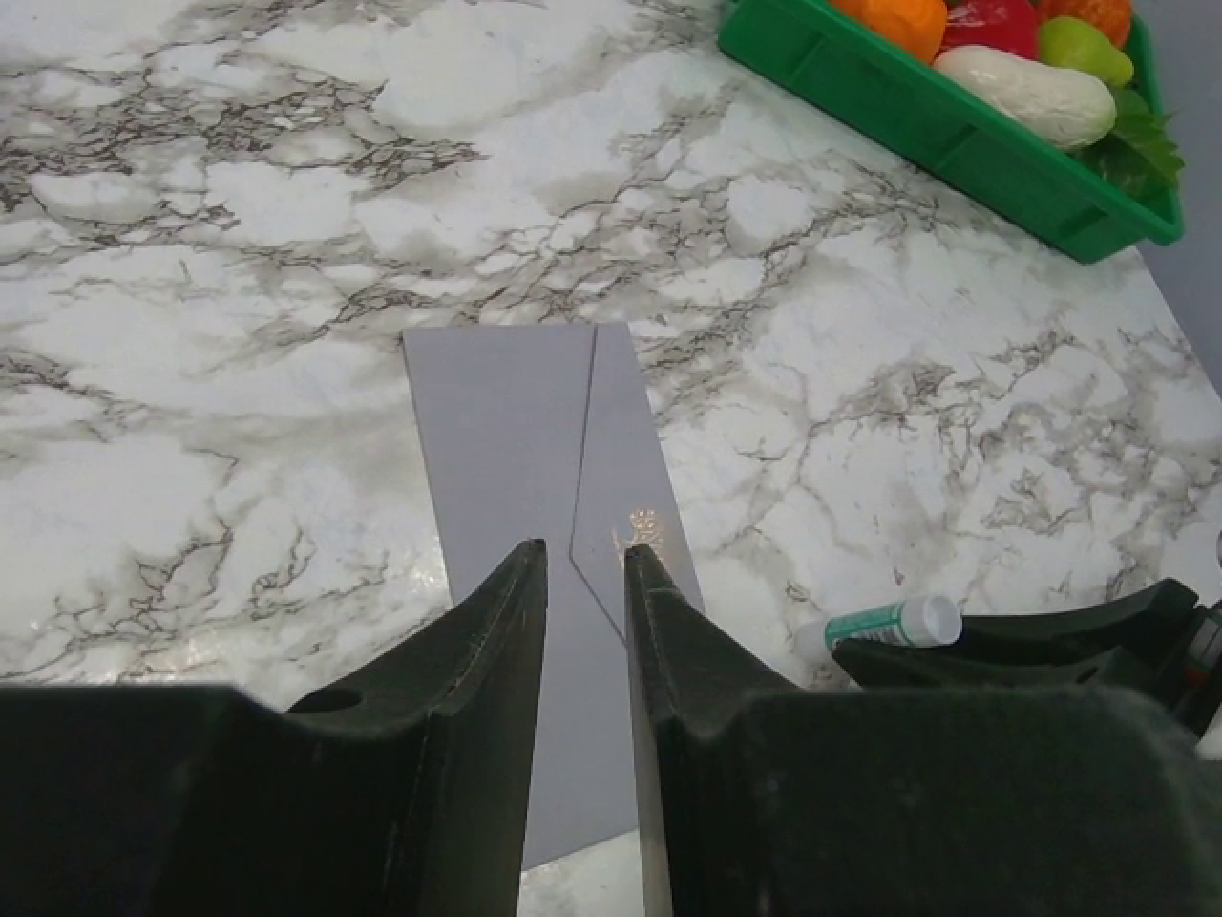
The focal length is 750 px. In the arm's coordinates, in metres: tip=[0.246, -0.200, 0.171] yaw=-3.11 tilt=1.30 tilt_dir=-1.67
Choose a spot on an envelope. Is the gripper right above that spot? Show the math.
Envelope: at (531, 415)
Where the gripper would land: (424, 665)
Gap right in the image ≈ 0.036 m
Gap up in the image ≈ 0.110 m
Image right, in the arm's axes = (cos(yaw), sin(yaw)) = (cos(-3.11), sin(-3.11)) = (-1.000, -0.032)
Image up, in the arm's axes = (-sin(yaw), cos(yaw)) = (0.032, -1.000)
Move = gap right × image right + gap up × image up = 0.036 × (-1.000, -0.032) + 0.110 × (0.032, -1.000) = (-0.032, -0.111) m
Goal = tip + move = (0.246, -0.200) + (-0.032, -0.111) = (0.214, -0.311) m
Distance to move = √((-0.032)² + (-0.111)²) = 0.116 m
Lined up (within 0.02 m)? 0.116 ≥ 0.02, so no
